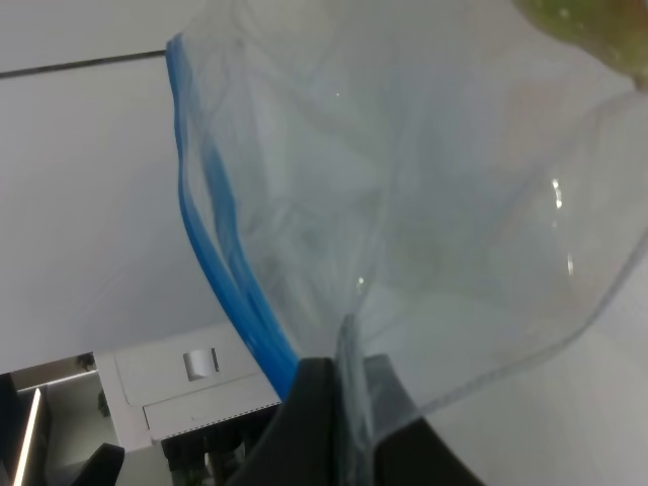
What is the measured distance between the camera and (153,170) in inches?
32.12

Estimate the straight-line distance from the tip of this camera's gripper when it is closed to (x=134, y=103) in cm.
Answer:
72.0

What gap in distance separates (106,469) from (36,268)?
0.849 m

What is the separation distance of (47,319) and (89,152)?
0.278 meters

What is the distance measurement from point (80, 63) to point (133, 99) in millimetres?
70

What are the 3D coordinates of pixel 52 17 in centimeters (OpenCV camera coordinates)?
(-30.5, -25.2, 69.3)

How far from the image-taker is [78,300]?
35.51 inches

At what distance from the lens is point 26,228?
2.697 feet

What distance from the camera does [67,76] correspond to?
2.413 feet

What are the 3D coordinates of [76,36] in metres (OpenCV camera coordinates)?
(-0.284, -0.236, 0.708)

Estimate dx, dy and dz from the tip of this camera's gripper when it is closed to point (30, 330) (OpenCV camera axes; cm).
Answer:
(-43.4, 9.7, 79.1)

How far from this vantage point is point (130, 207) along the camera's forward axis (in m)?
0.837

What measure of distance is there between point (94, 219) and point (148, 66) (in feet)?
0.732

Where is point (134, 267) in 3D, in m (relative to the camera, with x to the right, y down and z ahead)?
(-0.276, 0.034, 0.891)

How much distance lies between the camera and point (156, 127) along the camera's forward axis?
0.787m

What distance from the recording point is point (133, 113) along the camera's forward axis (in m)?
0.774

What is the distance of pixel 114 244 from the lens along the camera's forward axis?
86.3 cm

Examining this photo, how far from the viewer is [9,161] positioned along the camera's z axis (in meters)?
0.770

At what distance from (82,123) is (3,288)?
0.272m

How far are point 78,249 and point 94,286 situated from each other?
2.61 inches
